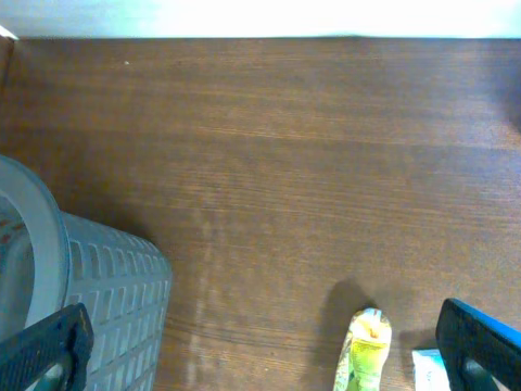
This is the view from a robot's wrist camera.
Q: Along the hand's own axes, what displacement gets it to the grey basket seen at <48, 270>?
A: 12.4 cm left, 5.3 cm down, 8.9 cm forward
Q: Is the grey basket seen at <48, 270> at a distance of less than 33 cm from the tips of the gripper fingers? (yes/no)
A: yes
